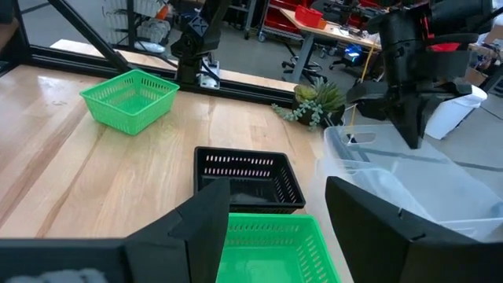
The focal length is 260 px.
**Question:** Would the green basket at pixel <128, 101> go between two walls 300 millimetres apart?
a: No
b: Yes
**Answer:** b

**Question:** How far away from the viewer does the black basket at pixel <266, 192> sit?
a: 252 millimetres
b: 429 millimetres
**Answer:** b

